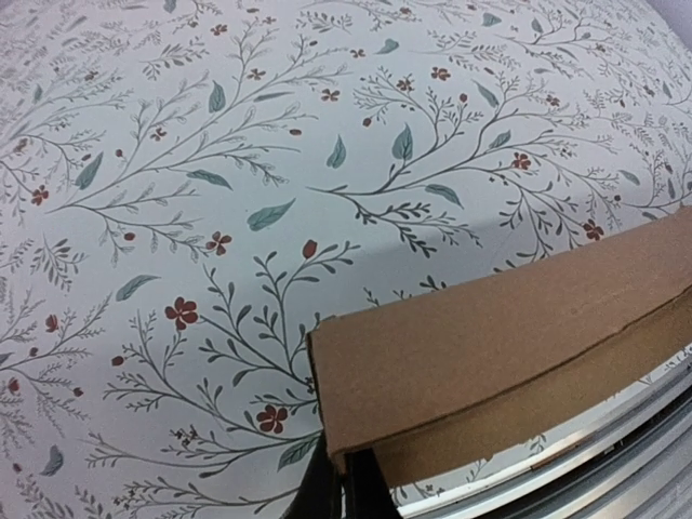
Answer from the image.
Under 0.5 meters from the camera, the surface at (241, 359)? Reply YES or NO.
YES.
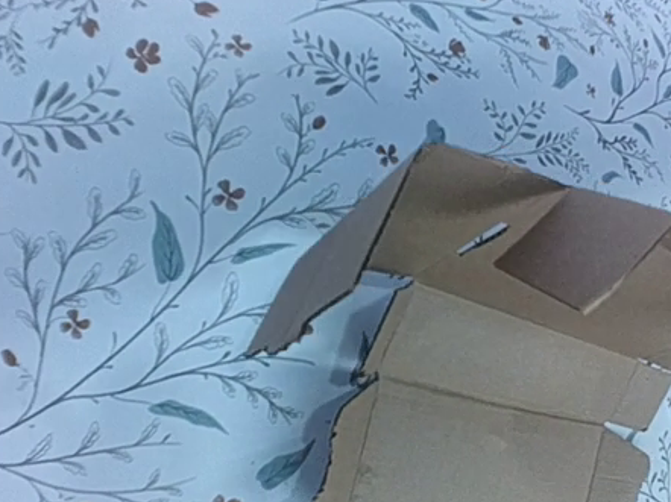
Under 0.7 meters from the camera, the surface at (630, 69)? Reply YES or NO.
YES.
